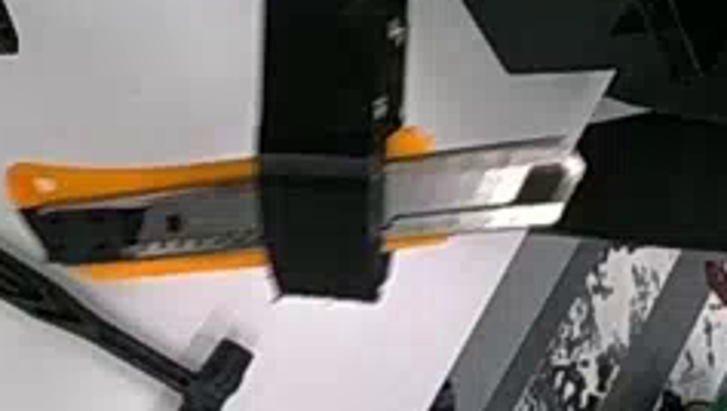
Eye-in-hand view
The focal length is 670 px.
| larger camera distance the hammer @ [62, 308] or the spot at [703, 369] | spot at [703, 369] |
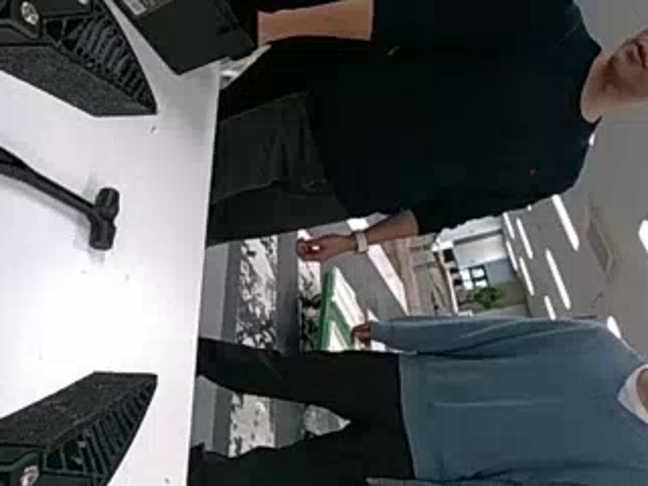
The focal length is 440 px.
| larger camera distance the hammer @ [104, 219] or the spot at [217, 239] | spot at [217, 239] |
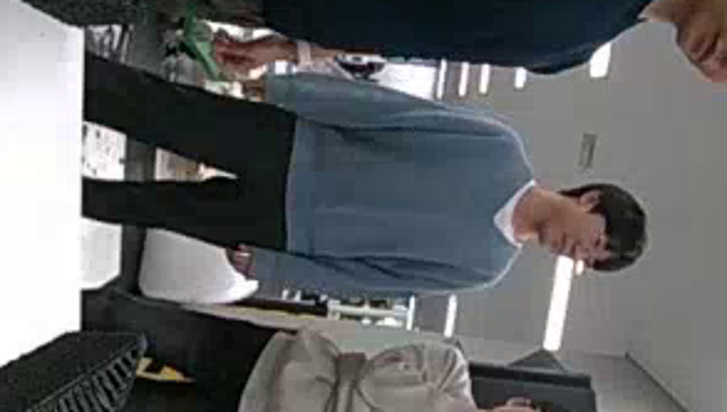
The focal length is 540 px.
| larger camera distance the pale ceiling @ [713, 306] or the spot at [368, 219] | pale ceiling @ [713, 306] |
